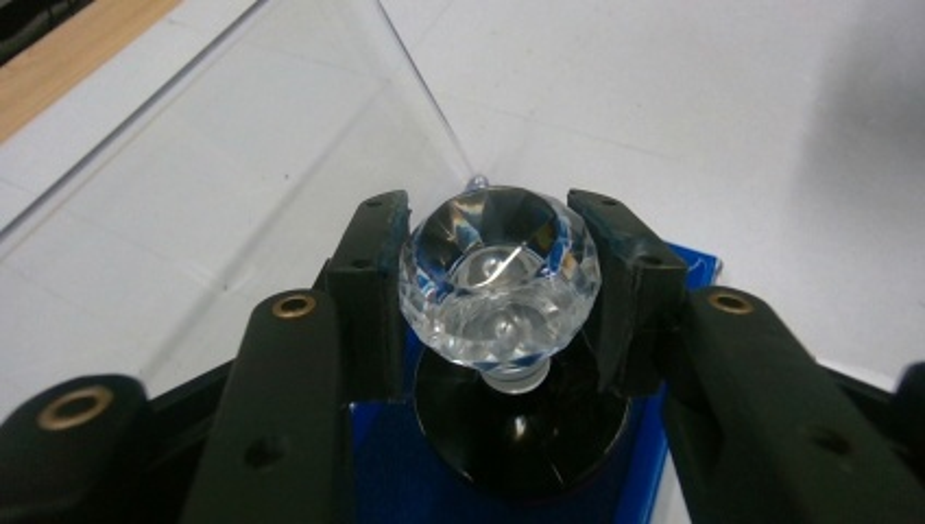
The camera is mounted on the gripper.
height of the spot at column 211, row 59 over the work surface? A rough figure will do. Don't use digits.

zero inches

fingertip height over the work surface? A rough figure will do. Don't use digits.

two inches

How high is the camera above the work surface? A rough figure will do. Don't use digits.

six inches

